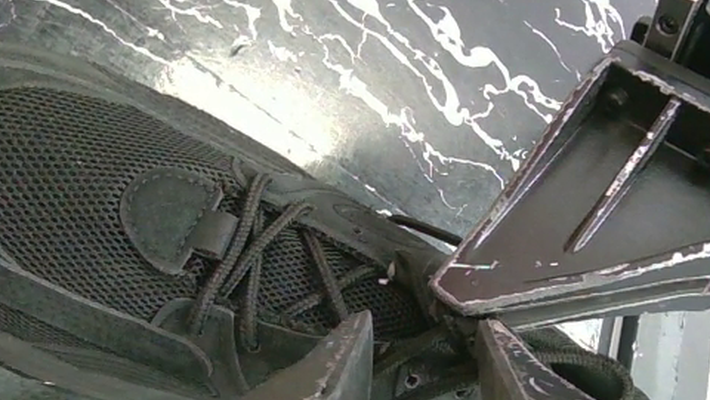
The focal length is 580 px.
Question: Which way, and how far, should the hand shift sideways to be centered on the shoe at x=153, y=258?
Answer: It's 6.9 centimetres to the left.

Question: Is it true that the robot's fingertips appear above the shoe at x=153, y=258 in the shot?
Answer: No.

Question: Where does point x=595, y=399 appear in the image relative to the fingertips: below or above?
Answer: Point x=595, y=399 appears below the fingertips in the image.

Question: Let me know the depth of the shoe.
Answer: Somewhere near 14.4 centimetres.

